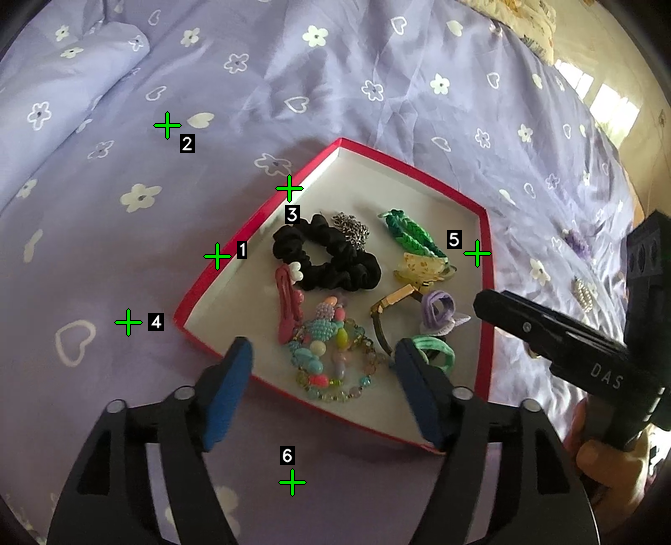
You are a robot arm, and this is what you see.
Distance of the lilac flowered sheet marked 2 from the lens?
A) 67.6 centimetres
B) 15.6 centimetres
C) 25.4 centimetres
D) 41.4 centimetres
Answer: C) 25.4 centimetres
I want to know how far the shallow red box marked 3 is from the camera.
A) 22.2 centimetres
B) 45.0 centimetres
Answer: A) 22.2 centimetres
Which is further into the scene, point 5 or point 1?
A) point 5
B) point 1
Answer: A) point 5
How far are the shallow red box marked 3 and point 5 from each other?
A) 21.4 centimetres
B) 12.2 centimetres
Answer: A) 21.4 centimetres
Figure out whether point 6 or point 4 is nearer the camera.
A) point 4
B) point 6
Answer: B) point 6
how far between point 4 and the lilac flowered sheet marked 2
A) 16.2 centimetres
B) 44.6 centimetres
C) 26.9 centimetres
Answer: C) 26.9 centimetres
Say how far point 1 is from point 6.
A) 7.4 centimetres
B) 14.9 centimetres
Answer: B) 14.9 centimetres
